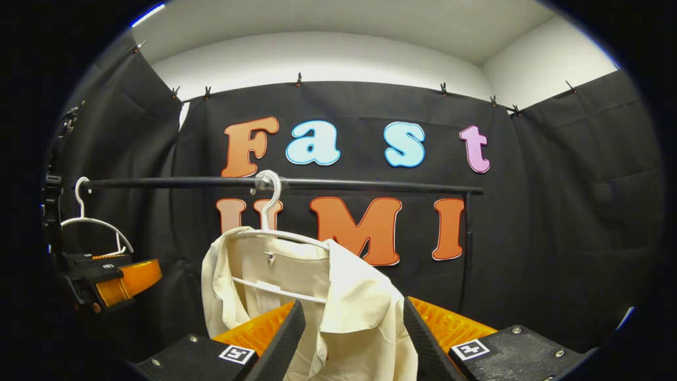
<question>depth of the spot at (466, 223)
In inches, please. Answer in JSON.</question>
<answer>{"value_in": 16.2}</answer>
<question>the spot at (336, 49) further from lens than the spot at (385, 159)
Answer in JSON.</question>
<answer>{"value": true}</answer>
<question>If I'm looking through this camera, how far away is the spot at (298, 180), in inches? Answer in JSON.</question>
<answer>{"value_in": 12.5}</answer>
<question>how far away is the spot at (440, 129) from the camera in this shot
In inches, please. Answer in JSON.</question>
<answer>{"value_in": 37.9}</answer>
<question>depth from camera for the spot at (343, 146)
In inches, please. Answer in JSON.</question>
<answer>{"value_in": 37.0}</answer>
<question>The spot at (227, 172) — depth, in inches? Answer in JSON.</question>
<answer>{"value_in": 35.7}</answer>
